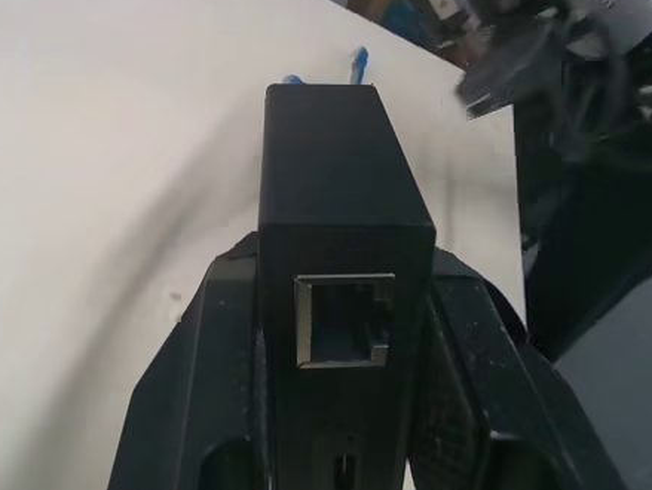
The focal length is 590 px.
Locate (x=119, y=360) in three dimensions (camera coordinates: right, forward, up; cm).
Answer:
(-7.1, 19.9, -4.0)

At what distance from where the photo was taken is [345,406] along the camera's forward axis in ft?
0.26

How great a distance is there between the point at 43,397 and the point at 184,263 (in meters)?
0.09

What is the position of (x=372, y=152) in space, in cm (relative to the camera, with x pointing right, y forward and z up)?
(0.7, 8.7, 1.4)

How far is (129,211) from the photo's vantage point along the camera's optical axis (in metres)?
0.25

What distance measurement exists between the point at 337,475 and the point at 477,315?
0.103 feet

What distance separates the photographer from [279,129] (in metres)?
0.09

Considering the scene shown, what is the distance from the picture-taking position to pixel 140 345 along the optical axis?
20.7 centimetres

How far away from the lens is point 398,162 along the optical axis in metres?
0.08

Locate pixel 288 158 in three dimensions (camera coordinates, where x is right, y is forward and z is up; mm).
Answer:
(-5, 85, 13)

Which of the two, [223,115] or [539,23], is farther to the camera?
[223,115]

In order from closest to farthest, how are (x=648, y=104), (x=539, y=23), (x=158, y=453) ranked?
(x=158, y=453), (x=539, y=23), (x=648, y=104)

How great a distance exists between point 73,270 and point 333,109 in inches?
6.01

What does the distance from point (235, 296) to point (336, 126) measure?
0.04m

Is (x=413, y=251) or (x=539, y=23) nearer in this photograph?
(x=413, y=251)

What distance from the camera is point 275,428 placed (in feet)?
0.27

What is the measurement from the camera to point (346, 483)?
8.5 centimetres

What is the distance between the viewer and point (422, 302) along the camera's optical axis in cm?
7.4

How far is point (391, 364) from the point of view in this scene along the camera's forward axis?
3.05 inches

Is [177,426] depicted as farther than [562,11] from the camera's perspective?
No

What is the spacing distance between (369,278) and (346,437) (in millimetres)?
25

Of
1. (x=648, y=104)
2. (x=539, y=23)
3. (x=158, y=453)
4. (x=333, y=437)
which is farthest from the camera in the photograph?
(x=648, y=104)

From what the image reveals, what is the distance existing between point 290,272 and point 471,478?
0.03 m
